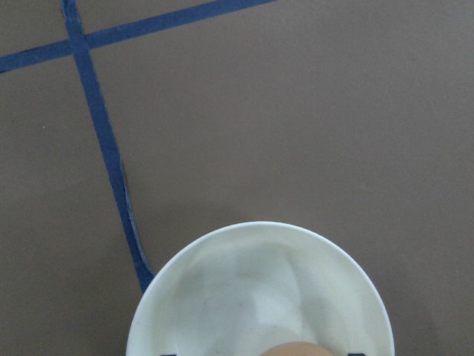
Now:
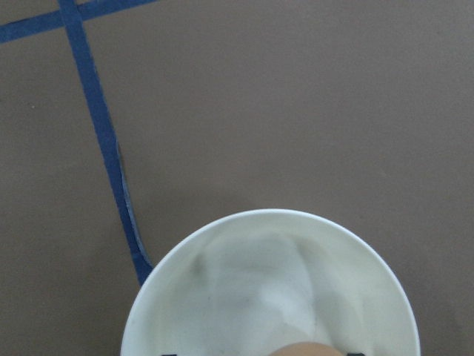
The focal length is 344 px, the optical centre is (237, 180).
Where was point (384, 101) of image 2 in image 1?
[364, 122]
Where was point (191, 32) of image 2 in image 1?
[189, 59]
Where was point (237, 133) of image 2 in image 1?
[230, 151]
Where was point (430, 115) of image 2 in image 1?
[406, 134]
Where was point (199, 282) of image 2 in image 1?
[196, 288]
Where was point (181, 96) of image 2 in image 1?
[179, 117]
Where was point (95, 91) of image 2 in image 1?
[101, 113]
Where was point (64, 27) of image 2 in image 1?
[72, 54]
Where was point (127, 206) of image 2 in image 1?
[130, 218]
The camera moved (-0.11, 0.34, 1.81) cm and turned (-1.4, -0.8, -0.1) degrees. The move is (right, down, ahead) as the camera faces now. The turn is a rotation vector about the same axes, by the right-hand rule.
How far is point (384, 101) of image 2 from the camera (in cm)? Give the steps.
Same point in image 1: (364, 122)
Lens distortion: small
Without the rotation = (364, 122) rotated by (1.4, 0.8, 0.1) degrees = (370, 113)
Parallax in x = 370 - 384 = -14 px
Pixels from centre = 370 - 237 = 133 px
Depth = (focal length * move right - pixels from centre * move ahead) / parallax = (344 * (-0.11) - 133 * 1.81) / (-14) = (-37.84 - 240.73) / (-14) = -278.57 / (-14) = 19.9 cm
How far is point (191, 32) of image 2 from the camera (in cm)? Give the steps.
Same point in image 1: (189, 59)
Lens distortion: small
Without the rotation = (189, 59) rotated by (1.4, 0.8, 0.1) degrees = (194, 50)
Parallax in y = 50 - 32 = 18 px
Pixels from centre = 50 - 180 = -130 px
Depth = (focal length * move down - pixels from centre * move ahead) / parallax = (344 * 0.34 - (-130) * 1.81) / 18 = (116.96 - (-235.3)) / 18 = 352.26 / 18 = 19.6 cm
